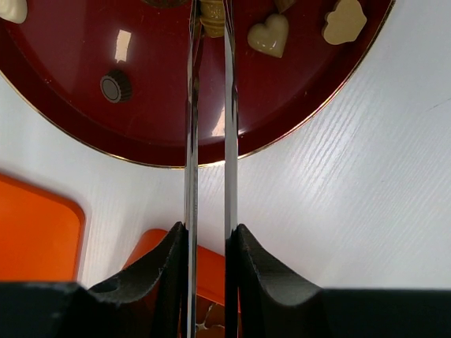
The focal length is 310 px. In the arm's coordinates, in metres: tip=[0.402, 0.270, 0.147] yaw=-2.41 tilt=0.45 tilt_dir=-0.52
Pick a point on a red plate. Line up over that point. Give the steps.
Red plate: at (54, 57)
Spot straight below the gripper: (232, 154)
Gap right in the picture ≈ -0.147 m
Gap up in the picture ≈ 0.068 m
Picture right, in the arm's axes = (cos(yaw), sin(yaw)) = (cos(-2.41), sin(-2.41)) = (-0.744, -0.668)
Picture up, in the arm's axes = (-sin(yaw), cos(yaw)) = (0.668, -0.744)
Move = gap right × picture right + gap up × picture up = -0.147 × (-0.744, -0.668) + 0.068 × (0.668, -0.744) = (0.155, 0.048) m
New position = tip + move = (0.402, 0.270) + (0.155, 0.048) = (0.557, 0.318) m
Distance to move = √(0.155² + 0.048²) = 0.162 m
Lined up to begin with (within 0.02 m)? 0.162 ≥ 0.02, so no
